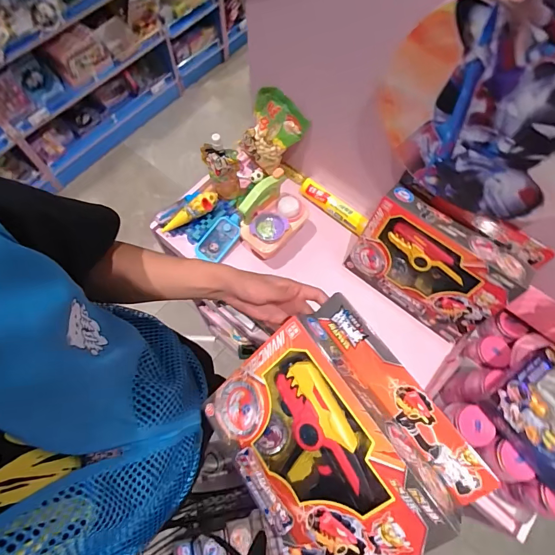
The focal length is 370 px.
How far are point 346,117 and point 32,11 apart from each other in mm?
1441

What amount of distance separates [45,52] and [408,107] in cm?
175.9

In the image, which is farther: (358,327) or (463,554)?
(463,554)

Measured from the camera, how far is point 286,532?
43.5 cm

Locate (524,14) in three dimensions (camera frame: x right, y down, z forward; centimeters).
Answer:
(23.3, -24.9, 34.6)

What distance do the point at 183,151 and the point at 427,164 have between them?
177.2 cm

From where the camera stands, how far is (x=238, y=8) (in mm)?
2204

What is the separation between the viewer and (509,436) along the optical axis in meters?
0.525

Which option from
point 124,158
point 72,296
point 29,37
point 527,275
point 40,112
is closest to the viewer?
point 72,296

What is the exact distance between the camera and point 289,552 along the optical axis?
17.08 inches

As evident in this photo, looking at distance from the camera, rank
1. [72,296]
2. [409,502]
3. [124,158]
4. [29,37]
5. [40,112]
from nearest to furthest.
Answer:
[72,296], [409,502], [29,37], [40,112], [124,158]

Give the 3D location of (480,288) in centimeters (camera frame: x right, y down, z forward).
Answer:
(34.5, 1.9, 62.1)

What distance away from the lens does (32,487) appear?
269 millimetres

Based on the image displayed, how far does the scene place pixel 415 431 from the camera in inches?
16.61

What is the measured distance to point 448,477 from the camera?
40.3cm

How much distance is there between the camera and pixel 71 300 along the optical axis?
1.018ft

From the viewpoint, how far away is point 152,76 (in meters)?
2.039

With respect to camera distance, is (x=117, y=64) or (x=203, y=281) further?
(x=117, y=64)

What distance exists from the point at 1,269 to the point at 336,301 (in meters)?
0.354

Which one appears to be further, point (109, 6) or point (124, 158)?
point (124, 158)

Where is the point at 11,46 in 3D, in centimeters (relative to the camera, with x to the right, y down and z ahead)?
(-101.3, -88.0, 139.2)

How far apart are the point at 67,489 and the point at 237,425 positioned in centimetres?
22.0

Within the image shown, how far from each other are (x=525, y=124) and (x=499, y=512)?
627 mm
